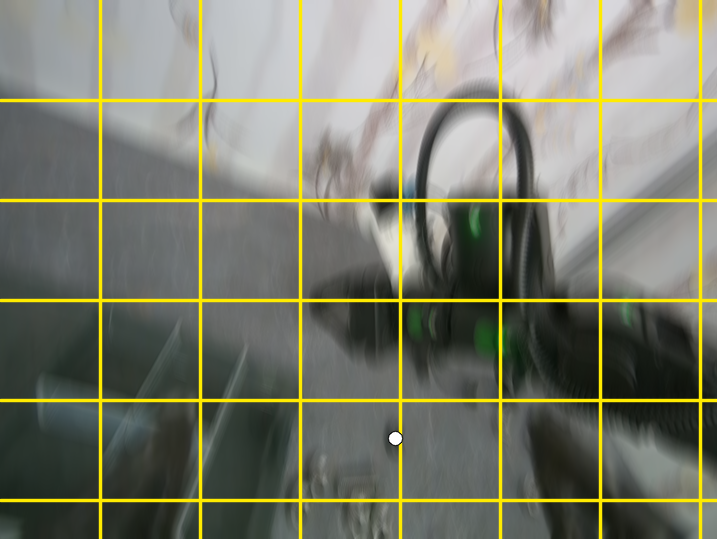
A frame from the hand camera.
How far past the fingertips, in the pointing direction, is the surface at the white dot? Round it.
~0.20 metres.
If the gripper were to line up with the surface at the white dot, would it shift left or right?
Right.
